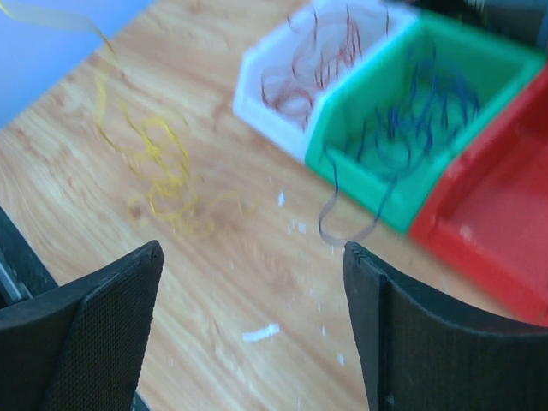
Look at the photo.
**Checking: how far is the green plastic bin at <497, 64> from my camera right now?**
It's about 12.7 in away.

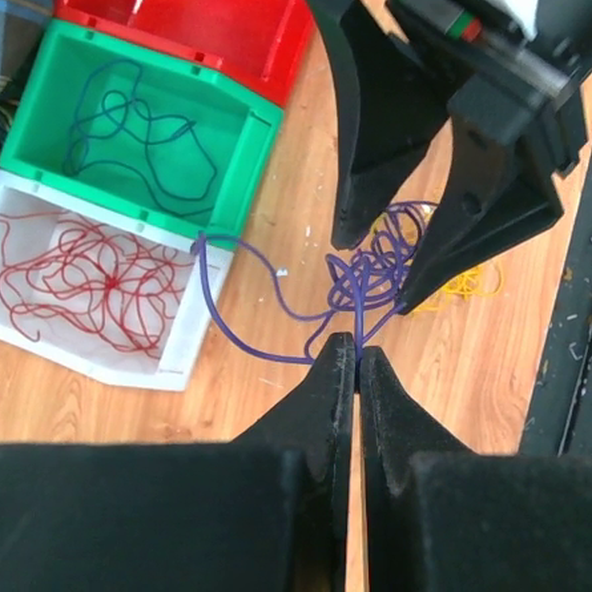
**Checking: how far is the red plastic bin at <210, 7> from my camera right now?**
It's about 19.6 in away.

